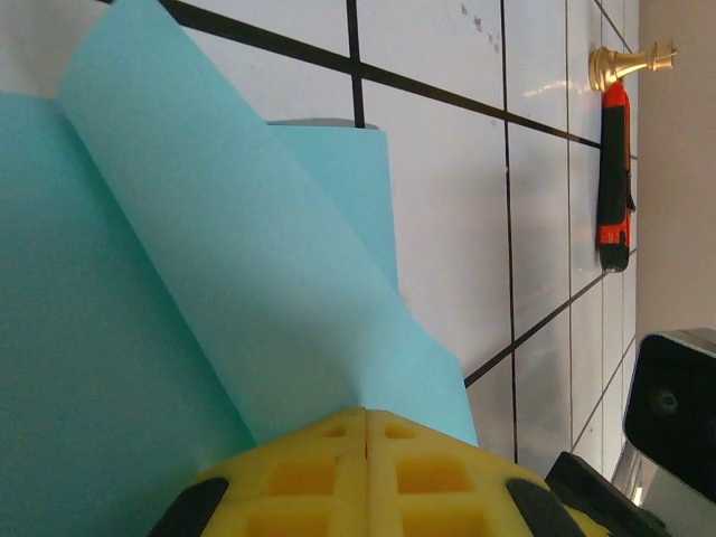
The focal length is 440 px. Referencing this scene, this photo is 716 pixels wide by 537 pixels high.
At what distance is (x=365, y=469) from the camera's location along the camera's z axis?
67mm

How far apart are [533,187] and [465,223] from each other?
0.251 feet

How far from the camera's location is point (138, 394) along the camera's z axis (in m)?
0.070

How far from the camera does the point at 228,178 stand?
0.076m

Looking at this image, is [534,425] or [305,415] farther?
[534,425]

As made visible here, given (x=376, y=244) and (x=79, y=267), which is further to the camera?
(x=376, y=244)

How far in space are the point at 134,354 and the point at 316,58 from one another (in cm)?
7.2

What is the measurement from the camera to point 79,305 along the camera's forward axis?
2.48 inches

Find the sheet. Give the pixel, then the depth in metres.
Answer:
(168, 336), 0.073 metres

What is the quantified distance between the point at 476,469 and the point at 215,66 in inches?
3.02

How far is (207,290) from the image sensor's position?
0.074 meters

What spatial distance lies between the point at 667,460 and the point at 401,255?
106 millimetres

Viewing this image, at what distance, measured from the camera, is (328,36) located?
0.331 feet

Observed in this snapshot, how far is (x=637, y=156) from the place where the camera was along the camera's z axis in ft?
1.613

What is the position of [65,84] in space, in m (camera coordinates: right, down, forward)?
(-0.040, -0.025, 0.060)

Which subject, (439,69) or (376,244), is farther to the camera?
(439,69)

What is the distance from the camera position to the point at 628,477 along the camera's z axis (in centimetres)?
50.5

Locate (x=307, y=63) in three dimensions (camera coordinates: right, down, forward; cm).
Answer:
(-1.1, -4.5, 9.6)
